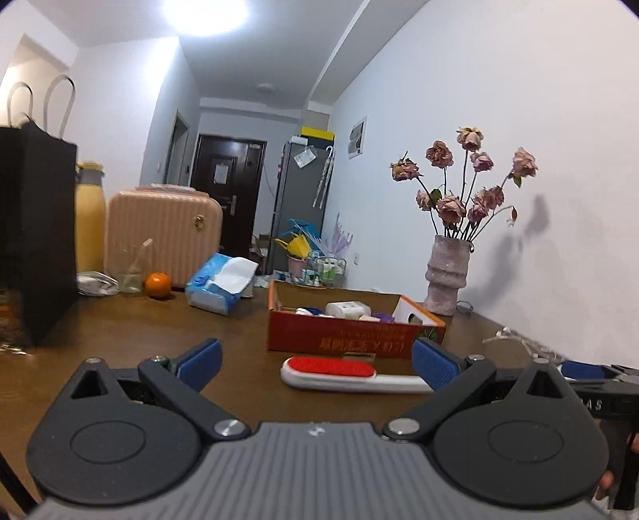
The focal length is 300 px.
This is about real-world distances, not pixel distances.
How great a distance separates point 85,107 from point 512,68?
355.3 centimetres

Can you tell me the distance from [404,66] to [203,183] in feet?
12.589

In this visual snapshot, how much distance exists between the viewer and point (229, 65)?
295.7 centimetres

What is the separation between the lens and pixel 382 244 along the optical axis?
73.11 inches

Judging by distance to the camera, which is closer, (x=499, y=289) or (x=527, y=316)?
(x=527, y=316)

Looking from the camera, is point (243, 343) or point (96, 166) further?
point (96, 166)

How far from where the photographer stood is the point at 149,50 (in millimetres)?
2130

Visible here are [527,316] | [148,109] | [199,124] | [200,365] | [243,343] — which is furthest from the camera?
[199,124]

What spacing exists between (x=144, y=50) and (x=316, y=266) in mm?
2929

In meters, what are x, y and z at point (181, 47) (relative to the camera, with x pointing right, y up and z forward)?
(-1.533, 2.443, 2.402)

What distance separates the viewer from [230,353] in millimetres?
446

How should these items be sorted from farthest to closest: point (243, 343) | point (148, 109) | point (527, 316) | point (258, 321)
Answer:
point (148, 109) → point (527, 316) → point (258, 321) → point (243, 343)

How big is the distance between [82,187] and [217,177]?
4.340 meters

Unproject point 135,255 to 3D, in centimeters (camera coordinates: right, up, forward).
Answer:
(-43.4, 2.8, 61.5)

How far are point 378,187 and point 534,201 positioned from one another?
1.331 metres

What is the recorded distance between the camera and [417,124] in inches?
58.74

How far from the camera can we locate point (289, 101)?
405.7 cm

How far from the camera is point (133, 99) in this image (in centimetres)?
221.1

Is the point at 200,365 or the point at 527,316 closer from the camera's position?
the point at 200,365

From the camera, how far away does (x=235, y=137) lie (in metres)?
4.521

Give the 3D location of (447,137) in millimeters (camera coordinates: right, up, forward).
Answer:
(605, 606, 1219)

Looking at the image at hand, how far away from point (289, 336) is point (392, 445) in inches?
17.10

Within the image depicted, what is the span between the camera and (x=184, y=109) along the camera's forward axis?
3341mm
